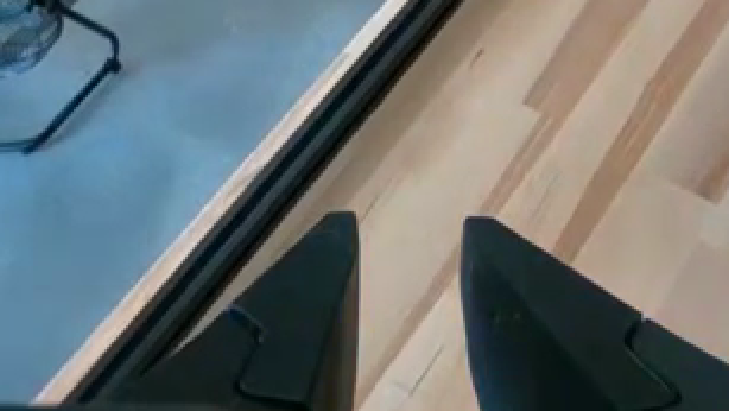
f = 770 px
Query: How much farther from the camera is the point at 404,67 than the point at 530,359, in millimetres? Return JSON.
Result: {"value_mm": 374}
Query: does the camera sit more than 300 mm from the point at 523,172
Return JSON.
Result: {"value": true}
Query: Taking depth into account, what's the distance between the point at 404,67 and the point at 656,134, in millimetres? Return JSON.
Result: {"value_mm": 144}
